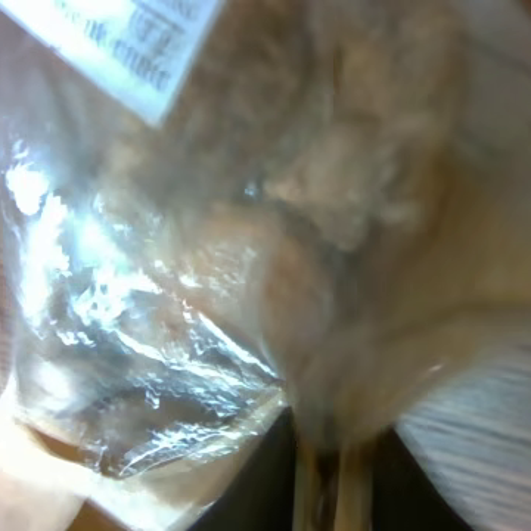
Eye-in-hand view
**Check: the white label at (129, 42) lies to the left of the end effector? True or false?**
true

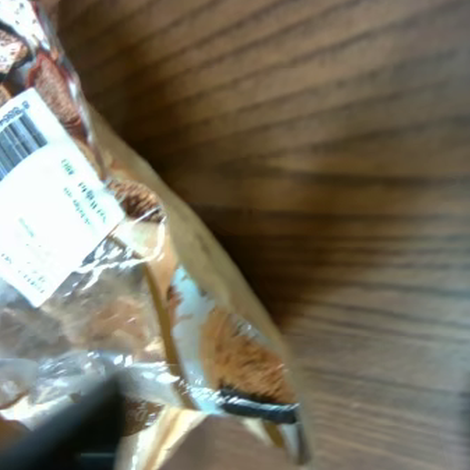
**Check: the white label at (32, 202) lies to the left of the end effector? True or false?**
true

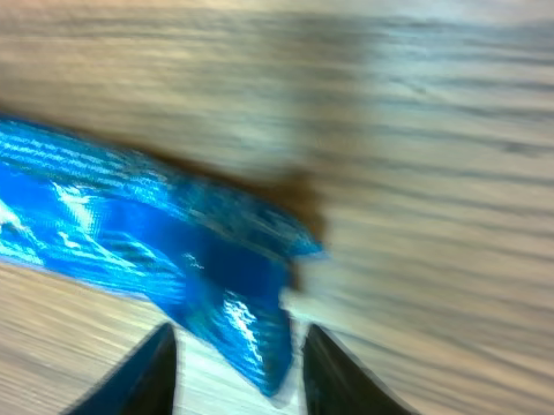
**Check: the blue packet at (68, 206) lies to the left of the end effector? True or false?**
true

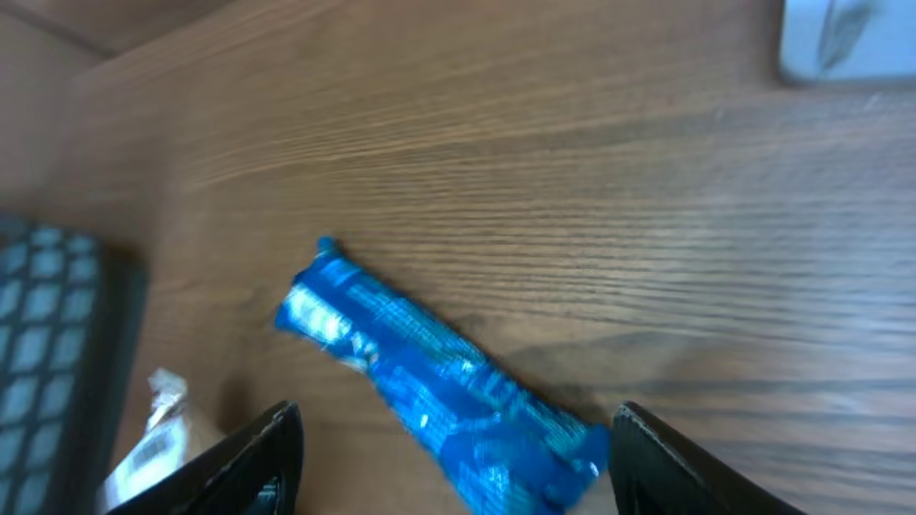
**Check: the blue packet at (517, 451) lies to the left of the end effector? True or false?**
false

